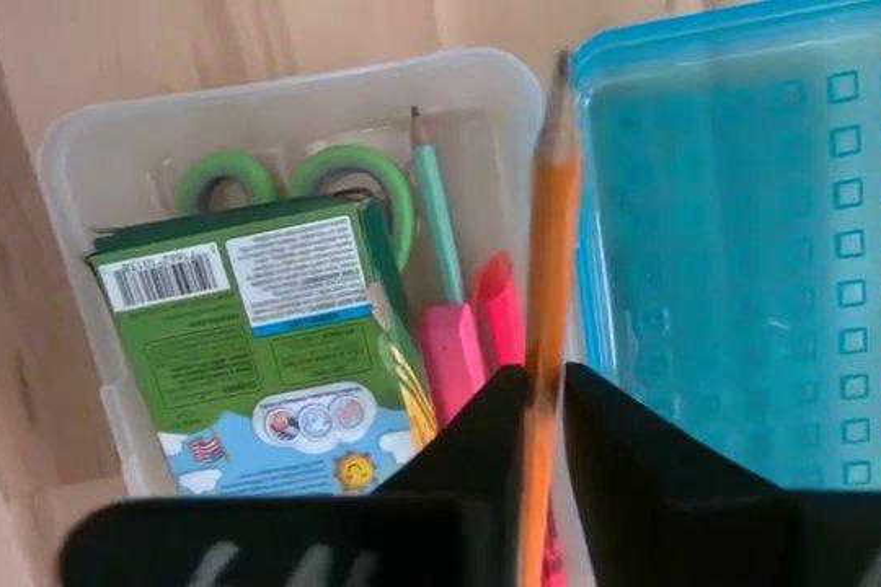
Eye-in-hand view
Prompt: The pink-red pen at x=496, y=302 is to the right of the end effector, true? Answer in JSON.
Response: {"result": false}

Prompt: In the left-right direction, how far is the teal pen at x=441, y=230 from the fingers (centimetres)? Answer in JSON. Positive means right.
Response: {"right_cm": -2.8}

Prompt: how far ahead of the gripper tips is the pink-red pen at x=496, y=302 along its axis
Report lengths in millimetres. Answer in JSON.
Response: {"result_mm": 63}

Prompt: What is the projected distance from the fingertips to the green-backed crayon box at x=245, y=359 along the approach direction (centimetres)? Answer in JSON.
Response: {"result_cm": 2.9}

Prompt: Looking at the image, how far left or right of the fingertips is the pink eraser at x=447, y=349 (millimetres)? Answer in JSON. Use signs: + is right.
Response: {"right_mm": -26}

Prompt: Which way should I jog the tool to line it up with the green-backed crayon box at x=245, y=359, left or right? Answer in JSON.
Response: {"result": "left"}

